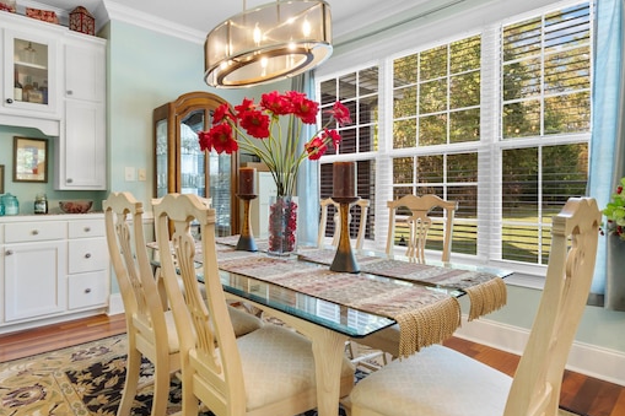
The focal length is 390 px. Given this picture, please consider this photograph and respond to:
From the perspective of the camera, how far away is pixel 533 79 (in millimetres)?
2588

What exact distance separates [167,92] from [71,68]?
81cm

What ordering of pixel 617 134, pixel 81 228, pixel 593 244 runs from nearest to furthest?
pixel 593 244 → pixel 617 134 → pixel 81 228

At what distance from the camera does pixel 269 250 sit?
2.08 meters

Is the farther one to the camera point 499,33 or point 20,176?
point 20,176

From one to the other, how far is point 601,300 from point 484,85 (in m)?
1.57

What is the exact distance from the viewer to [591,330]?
7.67 feet

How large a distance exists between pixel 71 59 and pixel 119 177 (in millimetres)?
1078

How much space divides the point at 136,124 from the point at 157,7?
1063 millimetres

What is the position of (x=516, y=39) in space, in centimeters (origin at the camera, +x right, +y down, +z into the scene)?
(142, -118, 266)

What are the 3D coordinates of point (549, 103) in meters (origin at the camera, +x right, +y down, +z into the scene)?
(1.57, -0.69, 2.53)

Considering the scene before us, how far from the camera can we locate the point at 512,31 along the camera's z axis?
2674 mm

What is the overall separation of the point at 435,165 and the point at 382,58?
1.10 metres

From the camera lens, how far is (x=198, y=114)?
369cm

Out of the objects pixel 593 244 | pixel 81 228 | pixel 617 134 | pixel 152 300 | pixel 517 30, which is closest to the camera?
pixel 593 244

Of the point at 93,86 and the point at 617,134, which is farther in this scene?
the point at 93,86

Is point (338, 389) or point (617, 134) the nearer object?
point (338, 389)

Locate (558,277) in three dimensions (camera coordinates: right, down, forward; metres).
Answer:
(0.53, 0.15, 0.85)

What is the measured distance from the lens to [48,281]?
3.07 metres

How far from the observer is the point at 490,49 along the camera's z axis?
2.74m

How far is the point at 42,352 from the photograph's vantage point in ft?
8.60

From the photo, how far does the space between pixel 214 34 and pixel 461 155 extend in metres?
2.00

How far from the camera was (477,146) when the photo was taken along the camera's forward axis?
112 inches
